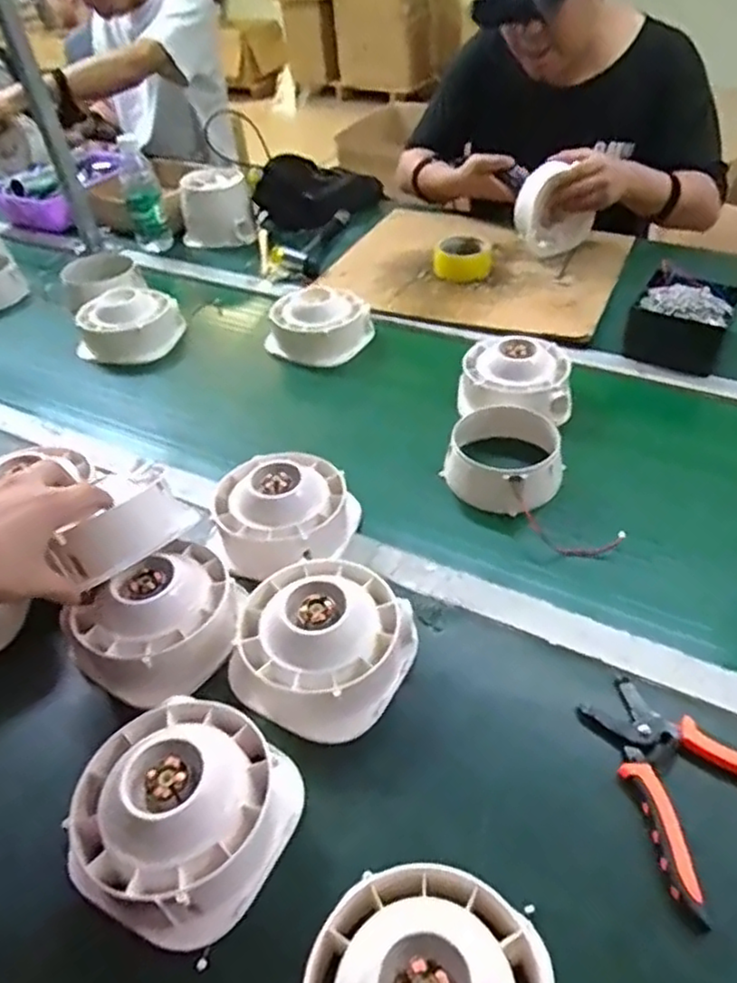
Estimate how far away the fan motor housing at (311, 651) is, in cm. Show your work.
Edge pixels: (232, 651), (417, 651)
Actual span ≈ 15.0 cm
Apparent span = 417 − 232 = 185 px
Focal length ≈ 670 px
Distance from the camera = focal length × actual span / apparent span = 670 × 15.0 / 185 = 54.3 cm
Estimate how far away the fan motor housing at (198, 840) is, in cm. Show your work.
Edge pixels: (245, 714), (115, 920)
Actual span ≈ 16.1 cm
Apparent span = √((245 − 115)² + (920 − 714)²) = 244 px
Distance from the camera = focal length × actual span / apparent span = 670 × 16.1 / 244 = 44.2 cm
